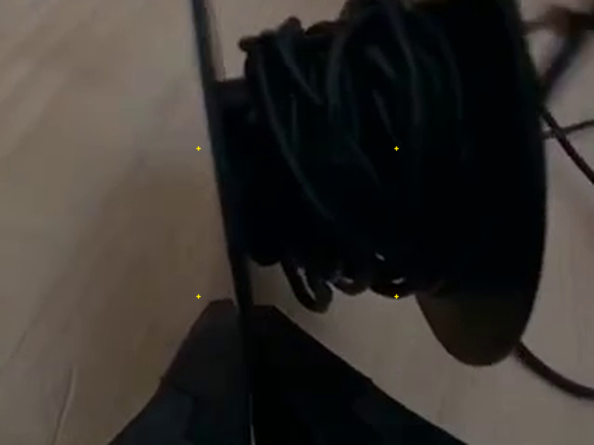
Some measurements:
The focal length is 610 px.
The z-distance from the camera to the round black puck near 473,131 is 86 millimeters.
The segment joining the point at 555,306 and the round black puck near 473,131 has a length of 100 millimeters.
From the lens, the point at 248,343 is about 87 millimeters away.
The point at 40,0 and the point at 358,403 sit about 111 millimeters from each other.
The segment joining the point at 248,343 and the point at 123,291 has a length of 34 millimeters.
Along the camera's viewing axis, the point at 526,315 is 87 millimeters out.
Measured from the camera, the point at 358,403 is 71 millimeters away.
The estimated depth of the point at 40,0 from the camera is 128 millimeters.
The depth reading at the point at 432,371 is 139 millimeters.
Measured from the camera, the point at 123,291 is 109 millimeters away.
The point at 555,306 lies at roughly 170 millimeters from the camera.
